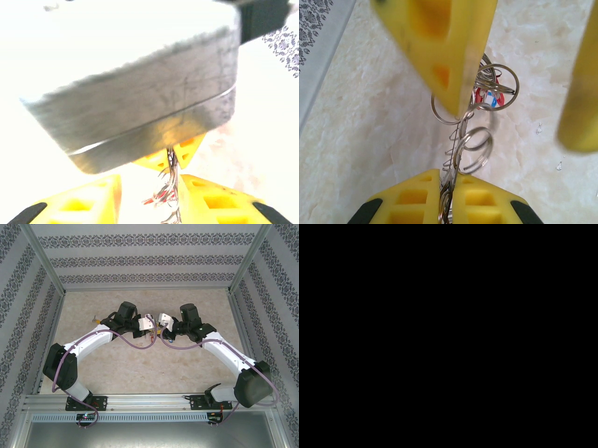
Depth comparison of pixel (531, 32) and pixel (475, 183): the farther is pixel (531, 32).
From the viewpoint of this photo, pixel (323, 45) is 0.510 m away.
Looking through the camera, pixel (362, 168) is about 0.323 m away.
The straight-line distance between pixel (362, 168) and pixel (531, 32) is 0.377 m.
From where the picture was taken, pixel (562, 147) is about 0.232 m away.
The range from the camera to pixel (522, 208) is 0.059 m.
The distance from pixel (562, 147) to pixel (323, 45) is 0.613 m.
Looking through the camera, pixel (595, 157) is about 0.216 m away.
